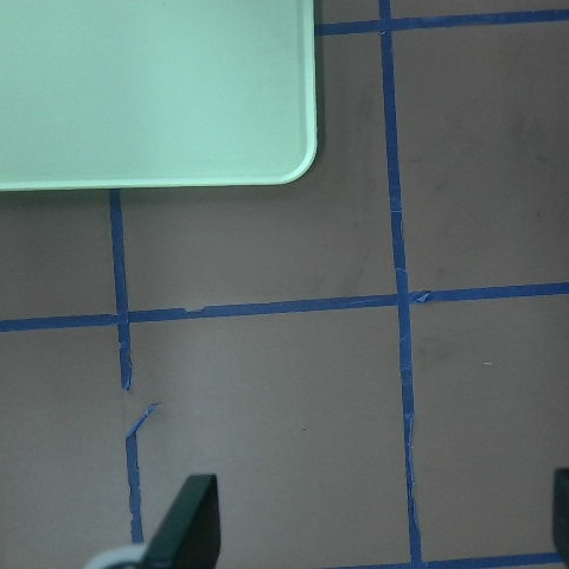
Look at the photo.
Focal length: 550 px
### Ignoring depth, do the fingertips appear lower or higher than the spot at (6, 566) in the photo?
Higher.

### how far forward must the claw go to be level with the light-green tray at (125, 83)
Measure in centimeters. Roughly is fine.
33 centimeters.

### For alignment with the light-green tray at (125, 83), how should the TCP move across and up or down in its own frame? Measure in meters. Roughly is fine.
Left by 0.20 meters; up by 0.20 meters.

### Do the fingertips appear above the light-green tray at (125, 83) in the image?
No.

